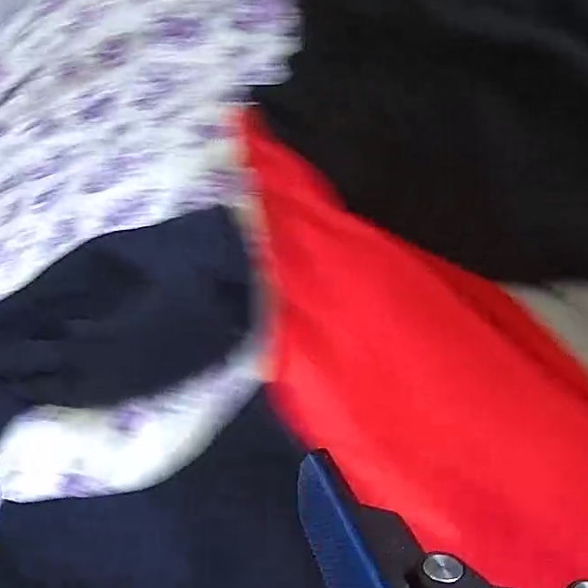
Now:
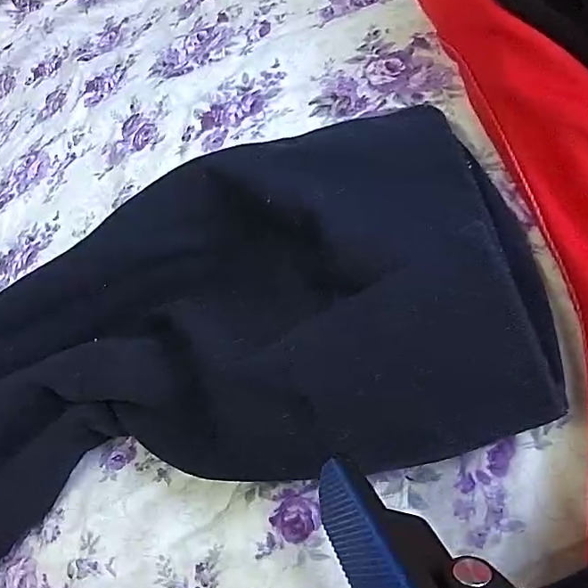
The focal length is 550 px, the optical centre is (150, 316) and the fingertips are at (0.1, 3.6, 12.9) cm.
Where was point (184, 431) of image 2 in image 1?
[79, 397]
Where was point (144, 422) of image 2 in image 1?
[48, 388]
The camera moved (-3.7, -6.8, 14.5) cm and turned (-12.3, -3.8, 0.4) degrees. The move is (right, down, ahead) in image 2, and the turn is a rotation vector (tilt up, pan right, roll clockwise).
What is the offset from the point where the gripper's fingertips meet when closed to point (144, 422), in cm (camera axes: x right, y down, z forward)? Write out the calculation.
Same point in image 1: (48, 388)
Lens distortion: small
With the camera's turn undone = (48, 388) rotated by (12.3, 3.8, -0.4) degrees = (86, 270)
Shift in y = 270 − 422 = -152 px
Pixels from centre = 270 − 316 = -46 px
Depth = (focal length × move down − pixels from centre × move ahead) ÷ shift = (550 × (-6.8) − (-46) × 14.5) ÷ (-152) = (-3740 − (-667)) ÷ (-152) = -3073 ÷ (-152) = 20.2 cm
Right of the camera = (x − centre x) × depth ÷ focal length = (144 − 150) × 20.2 ÷ 550 = -0.2 cm
Down from the camera = (y − centre y) × depth ÷ focal length = (422 − 316) × 20.2 ÷ 550 = 3.9 cm
Offset = (right, down, depth) − fingertips = (-0.2, 3.9, 20.2) − (0.1, 3.6, 12.9) = (-0.3, 0.3, 7.3) cm
Would closing now pinch that exact spot? no
